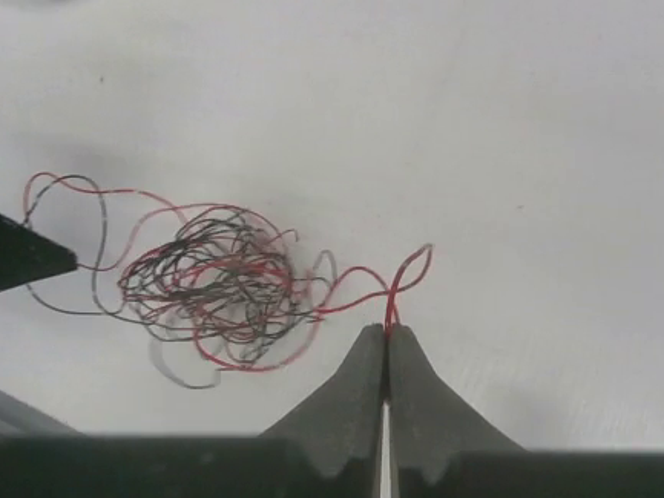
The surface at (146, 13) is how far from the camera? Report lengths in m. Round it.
Roughly 0.57 m
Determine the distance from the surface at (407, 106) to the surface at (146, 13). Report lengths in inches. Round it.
Roughly 11 in
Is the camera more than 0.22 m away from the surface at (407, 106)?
Yes
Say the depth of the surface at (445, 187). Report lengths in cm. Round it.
Roughly 43 cm
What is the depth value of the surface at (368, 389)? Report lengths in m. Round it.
Roughly 0.10 m
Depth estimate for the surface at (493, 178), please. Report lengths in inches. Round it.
Roughly 16 in
